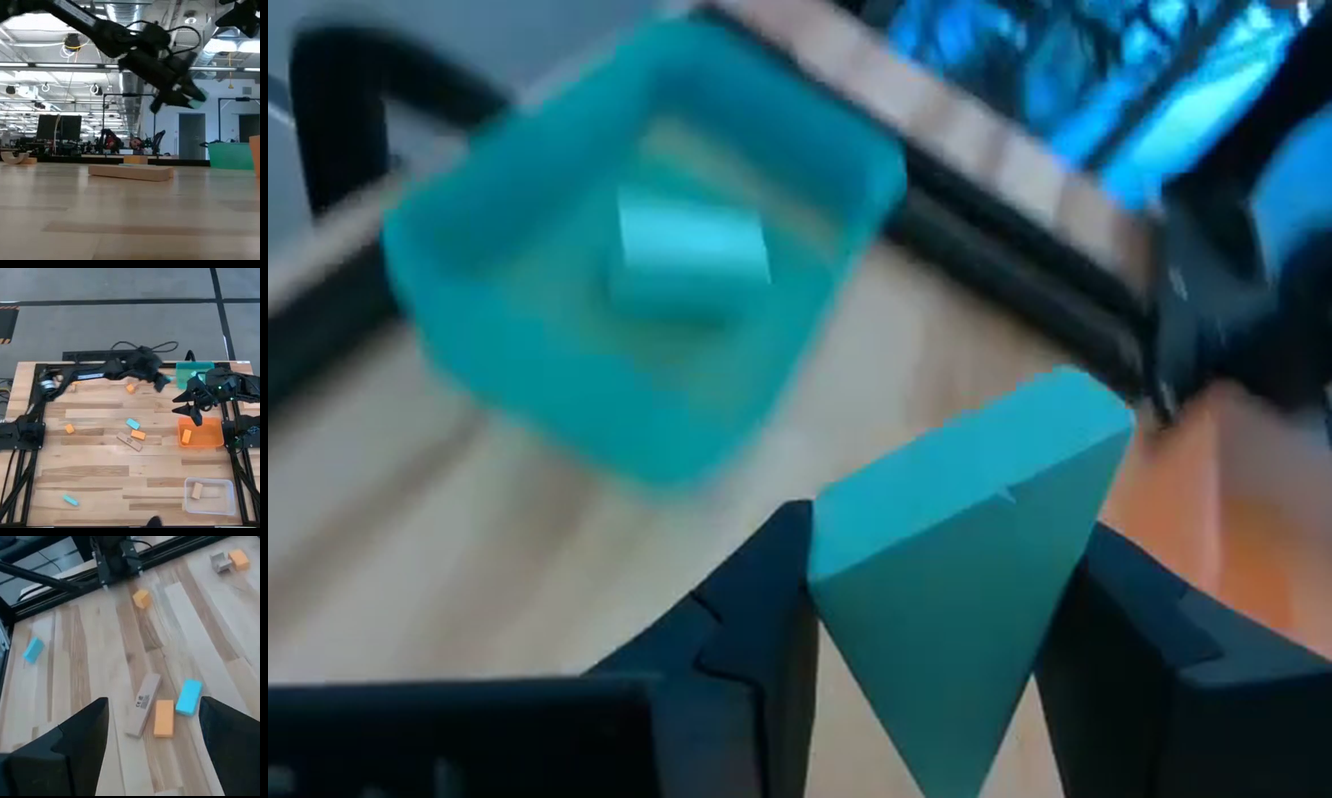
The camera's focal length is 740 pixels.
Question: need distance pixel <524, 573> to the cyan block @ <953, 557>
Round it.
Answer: 20 cm

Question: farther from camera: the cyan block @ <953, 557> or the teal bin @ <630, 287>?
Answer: the teal bin

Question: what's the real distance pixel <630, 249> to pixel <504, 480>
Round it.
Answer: 10 cm

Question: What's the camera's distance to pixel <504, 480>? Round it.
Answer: 25 cm

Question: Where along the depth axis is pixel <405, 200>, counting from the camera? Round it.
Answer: 22 cm

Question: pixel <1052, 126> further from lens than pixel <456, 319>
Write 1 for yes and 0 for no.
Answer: 1

